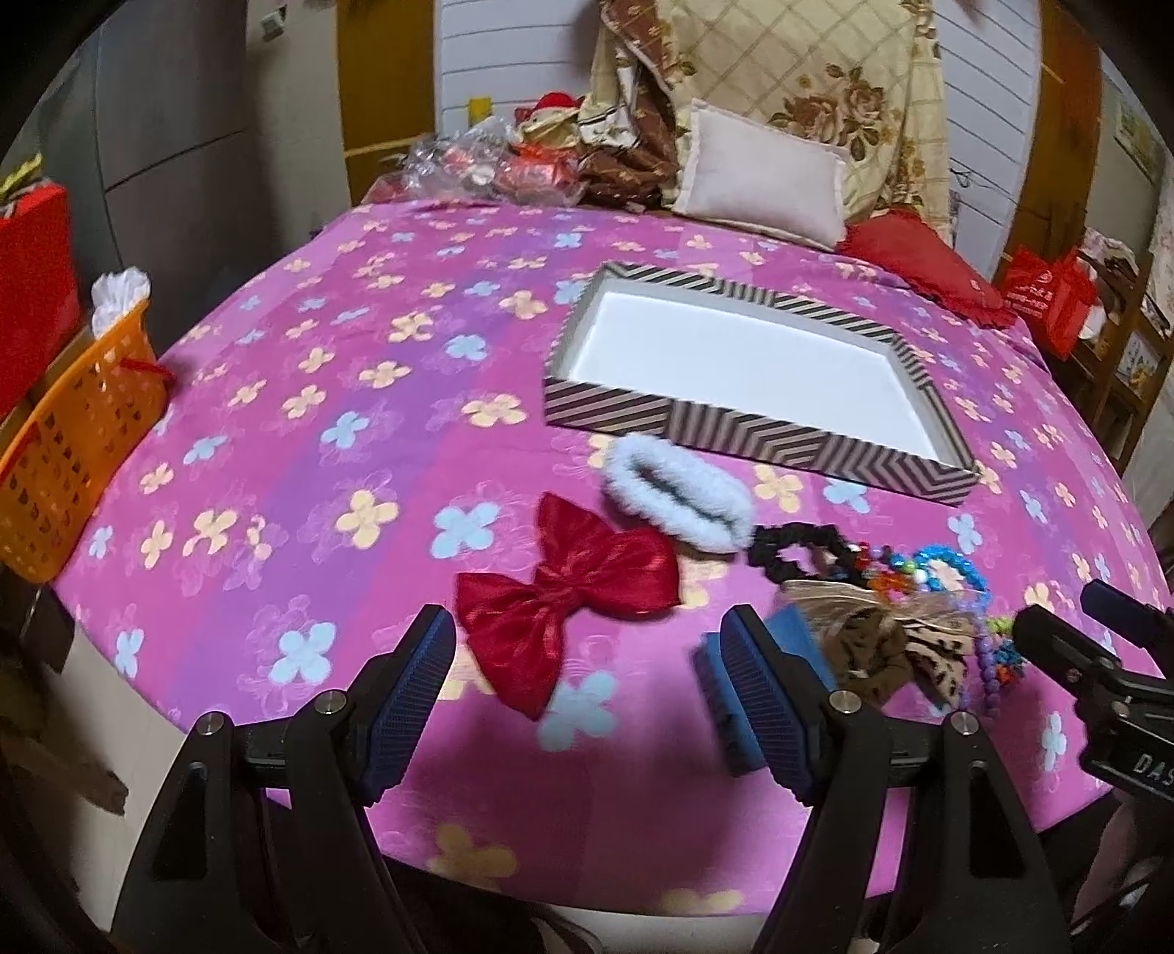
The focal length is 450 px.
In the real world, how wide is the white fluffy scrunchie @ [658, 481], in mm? Just about 42 millimetres.
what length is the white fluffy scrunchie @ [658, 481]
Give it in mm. Estimated 81 millimetres.
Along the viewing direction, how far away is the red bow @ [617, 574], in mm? The depth is 203 millimetres.
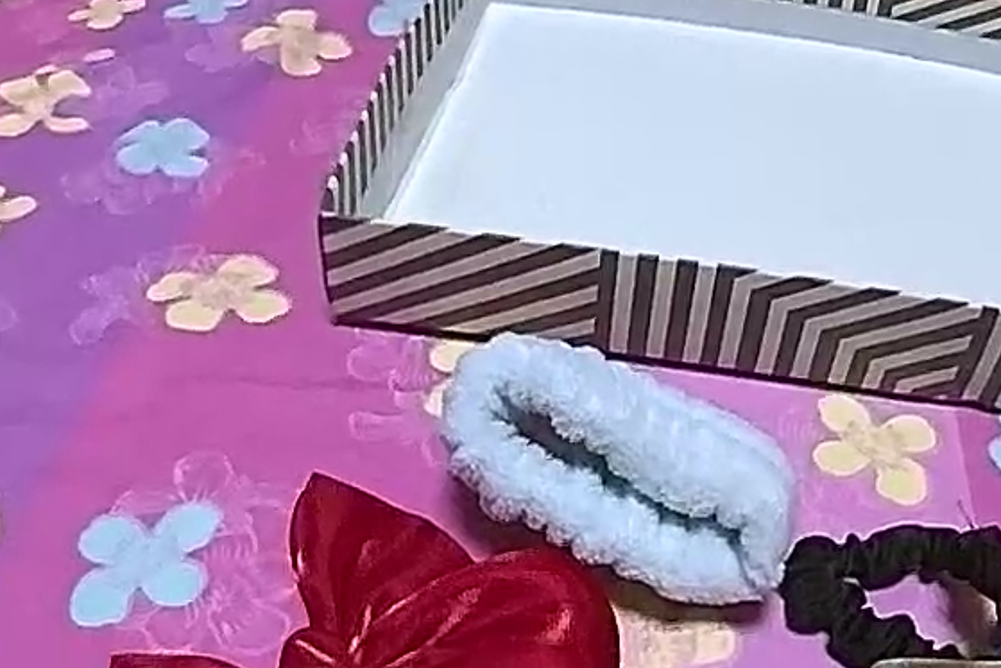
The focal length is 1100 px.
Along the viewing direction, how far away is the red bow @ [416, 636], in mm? The depth is 219 millimetres.
